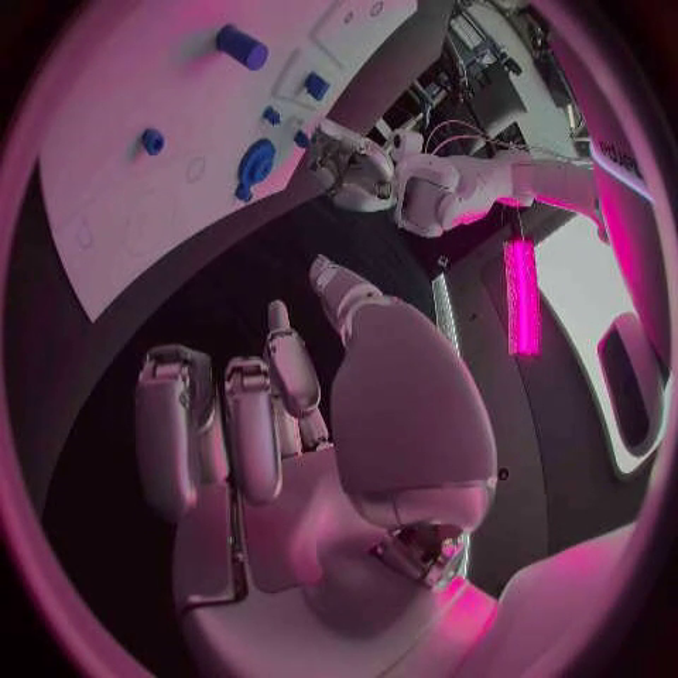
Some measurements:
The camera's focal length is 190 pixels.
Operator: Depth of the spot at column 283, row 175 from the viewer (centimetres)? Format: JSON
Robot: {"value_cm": 31.2}
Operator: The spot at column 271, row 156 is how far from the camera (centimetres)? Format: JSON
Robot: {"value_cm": 20.9}
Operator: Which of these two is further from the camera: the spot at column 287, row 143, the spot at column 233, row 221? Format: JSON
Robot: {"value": "spot at column 233, row 221"}
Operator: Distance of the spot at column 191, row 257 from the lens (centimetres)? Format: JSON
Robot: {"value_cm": 24.1}
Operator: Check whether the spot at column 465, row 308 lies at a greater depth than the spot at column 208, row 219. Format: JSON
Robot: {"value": true}
